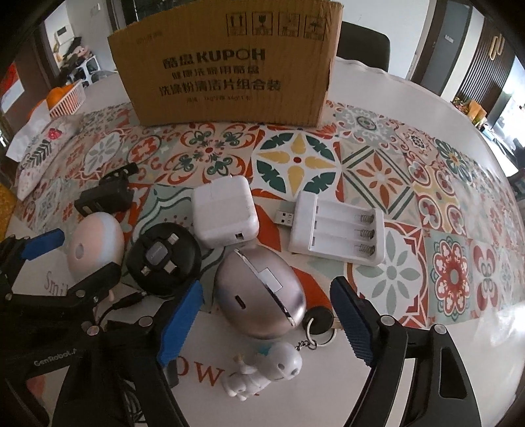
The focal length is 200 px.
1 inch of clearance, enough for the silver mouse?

no

